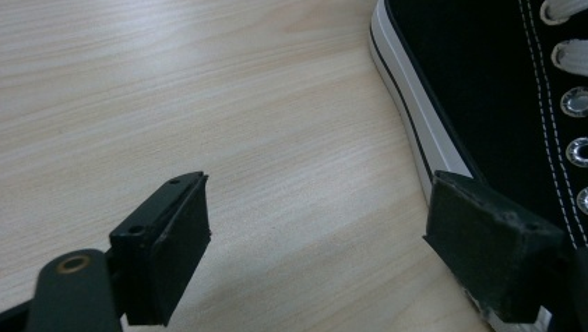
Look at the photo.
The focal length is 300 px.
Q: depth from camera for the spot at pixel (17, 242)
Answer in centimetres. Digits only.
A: 11.7
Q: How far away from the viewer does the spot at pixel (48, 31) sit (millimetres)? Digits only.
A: 175
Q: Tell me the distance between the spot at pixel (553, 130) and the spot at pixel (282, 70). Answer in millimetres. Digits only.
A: 131
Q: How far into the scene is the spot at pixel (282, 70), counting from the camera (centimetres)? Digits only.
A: 18.0
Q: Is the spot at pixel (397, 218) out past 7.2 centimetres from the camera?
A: Yes.
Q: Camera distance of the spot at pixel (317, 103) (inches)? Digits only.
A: 6.7
